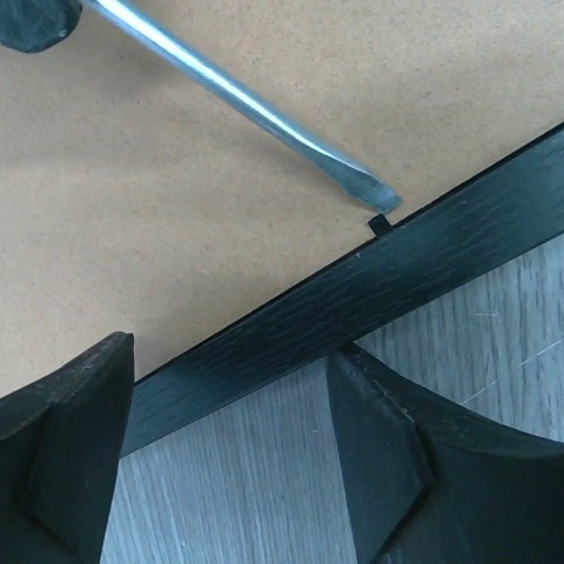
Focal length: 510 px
Question: To grab the screwdriver, do I steer left or right?
Answer: left

Question: Along the approach vector, what's the offset from the TCP to the metal shaft? A rough figure will do.
Answer: roughly 12 millimeters

Question: Find the depth of the screwdriver. A rough figure will do.
Answer: roughly 86 millimeters

Question: Are the gripper and the metal shaft aligned to within 40 millimeters? True or false?
Answer: false

